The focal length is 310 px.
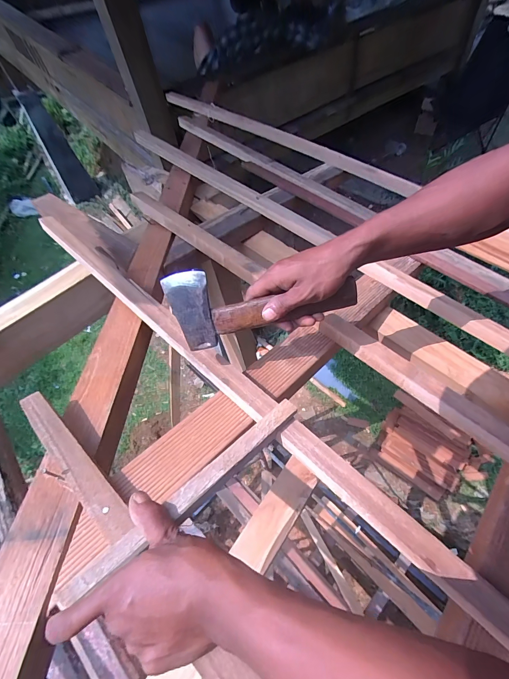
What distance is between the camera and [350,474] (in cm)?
34.6

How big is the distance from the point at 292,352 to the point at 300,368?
33 mm

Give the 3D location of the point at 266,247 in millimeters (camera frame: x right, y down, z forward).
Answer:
(37, -219, 788)

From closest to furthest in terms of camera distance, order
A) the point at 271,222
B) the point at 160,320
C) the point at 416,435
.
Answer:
the point at 160,320
the point at 271,222
the point at 416,435

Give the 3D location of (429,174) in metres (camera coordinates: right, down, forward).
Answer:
(1.270, -1.162, 2.211)

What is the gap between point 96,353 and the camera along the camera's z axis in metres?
0.517

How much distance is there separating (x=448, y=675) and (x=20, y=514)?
1.392 feet

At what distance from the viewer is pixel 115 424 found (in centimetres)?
43.8

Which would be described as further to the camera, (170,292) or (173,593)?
(170,292)

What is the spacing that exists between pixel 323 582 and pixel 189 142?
2648mm

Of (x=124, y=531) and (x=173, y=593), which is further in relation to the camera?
(x=124, y=531)

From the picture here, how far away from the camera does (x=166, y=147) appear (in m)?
0.926

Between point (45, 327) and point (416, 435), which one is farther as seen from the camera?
point (416, 435)

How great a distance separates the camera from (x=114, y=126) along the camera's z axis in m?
2.150

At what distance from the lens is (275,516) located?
913 mm

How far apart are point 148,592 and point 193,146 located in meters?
1.278

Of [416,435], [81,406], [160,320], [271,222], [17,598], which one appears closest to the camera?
[17,598]

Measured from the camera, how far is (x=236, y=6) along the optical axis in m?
1.763

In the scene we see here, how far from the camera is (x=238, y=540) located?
2.895 feet

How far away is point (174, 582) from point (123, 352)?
1.127ft

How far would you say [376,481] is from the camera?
250.4cm

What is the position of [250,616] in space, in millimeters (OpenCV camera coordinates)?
(-2, 193, 202)

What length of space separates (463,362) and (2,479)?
0.734 m
